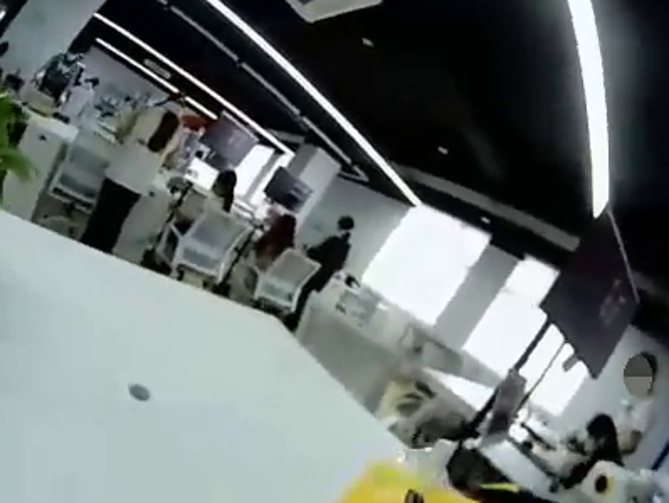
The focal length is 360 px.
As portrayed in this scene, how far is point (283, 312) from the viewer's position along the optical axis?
322.9 cm

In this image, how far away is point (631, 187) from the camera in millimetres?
2044

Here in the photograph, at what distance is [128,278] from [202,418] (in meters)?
0.491

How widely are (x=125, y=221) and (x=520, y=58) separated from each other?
3117 millimetres

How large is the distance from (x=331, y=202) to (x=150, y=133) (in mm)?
4780

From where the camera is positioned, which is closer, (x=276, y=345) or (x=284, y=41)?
(x=276, y=345)

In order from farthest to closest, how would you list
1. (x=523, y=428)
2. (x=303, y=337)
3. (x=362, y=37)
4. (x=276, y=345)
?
(x=362, y=37) > (x=523, y=428) > (x=303, y=337) > (x=276, y=345)

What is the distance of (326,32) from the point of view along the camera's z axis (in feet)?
10.162

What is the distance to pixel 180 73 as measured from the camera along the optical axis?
5.519 metres

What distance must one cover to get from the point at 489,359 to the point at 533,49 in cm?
380.5

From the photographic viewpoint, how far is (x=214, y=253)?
2728 millimetres

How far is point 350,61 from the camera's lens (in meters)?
3.422

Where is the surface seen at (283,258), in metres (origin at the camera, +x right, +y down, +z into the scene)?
(-0.434, 0.048, 2.999)

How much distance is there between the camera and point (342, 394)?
3.196ft

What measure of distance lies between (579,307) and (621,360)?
364.0cm

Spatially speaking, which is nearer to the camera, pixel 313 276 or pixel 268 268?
pixel 268 268

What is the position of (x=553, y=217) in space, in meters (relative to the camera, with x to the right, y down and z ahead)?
(2.428, -0.477, 3.482)

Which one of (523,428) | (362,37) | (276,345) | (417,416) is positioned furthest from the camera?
(362,37)

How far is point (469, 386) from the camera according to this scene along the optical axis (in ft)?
8.708

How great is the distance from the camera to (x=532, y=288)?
14.099 feet

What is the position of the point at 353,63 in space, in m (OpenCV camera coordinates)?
(0.092, -2.009, 3.412)

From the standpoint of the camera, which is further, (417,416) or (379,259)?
(379,259)

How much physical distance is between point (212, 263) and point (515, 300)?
12.544ft
